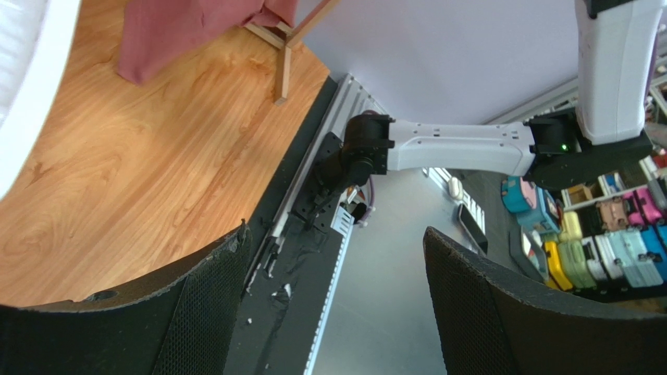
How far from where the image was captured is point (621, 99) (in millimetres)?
356

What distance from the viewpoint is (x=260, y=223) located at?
472mm

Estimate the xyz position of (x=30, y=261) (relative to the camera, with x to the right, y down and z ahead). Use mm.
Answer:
(-267, 62, 290)

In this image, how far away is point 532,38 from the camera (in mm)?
624

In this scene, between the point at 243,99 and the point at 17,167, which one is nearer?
the point at 17,167

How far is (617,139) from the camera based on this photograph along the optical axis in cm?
39.3

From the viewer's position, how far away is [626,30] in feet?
0.997

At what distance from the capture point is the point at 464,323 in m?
0.100

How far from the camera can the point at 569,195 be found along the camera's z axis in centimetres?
395.3

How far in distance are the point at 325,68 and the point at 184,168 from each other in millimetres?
414

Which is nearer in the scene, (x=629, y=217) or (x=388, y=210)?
(x=388, y=210)

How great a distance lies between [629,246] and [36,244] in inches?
167.86

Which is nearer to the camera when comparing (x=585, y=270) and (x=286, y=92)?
(x=286, y=92)

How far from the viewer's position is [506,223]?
3.417 meters

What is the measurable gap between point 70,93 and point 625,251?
422.9cm

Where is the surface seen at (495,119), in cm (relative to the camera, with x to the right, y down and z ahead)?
(35.3, -16.0, 75.4)

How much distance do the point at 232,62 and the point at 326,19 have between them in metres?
0.252

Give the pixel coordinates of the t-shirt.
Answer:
[188, 27]
